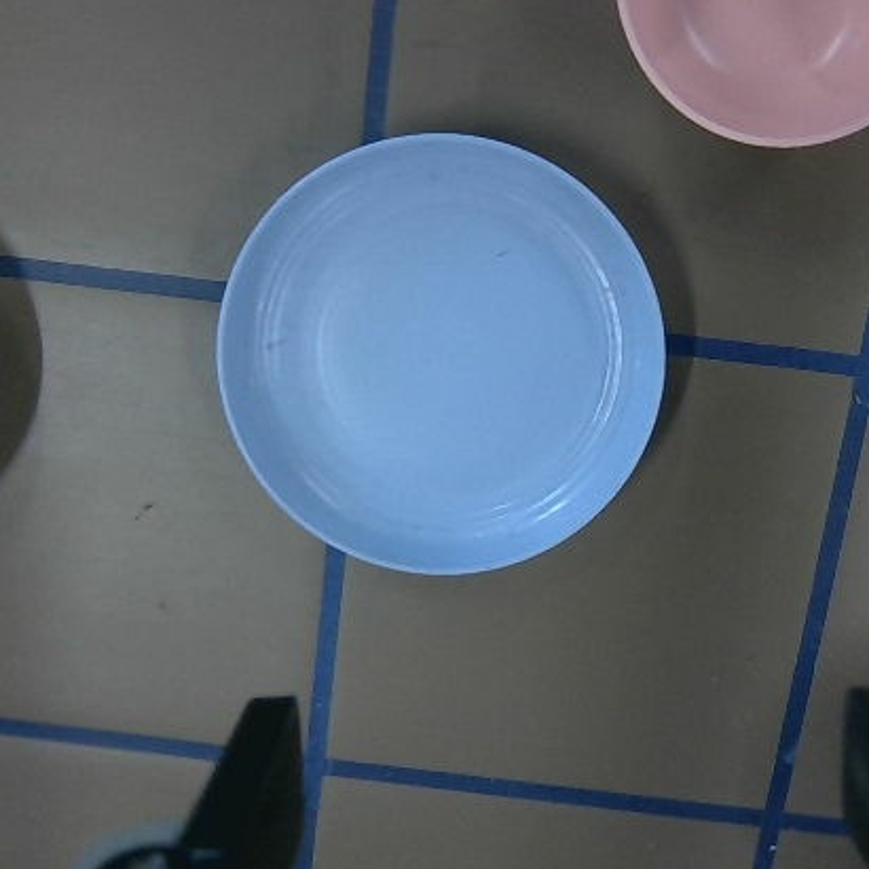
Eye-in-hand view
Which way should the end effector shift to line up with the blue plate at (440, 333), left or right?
left
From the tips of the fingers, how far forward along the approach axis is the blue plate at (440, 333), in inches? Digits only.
12.0
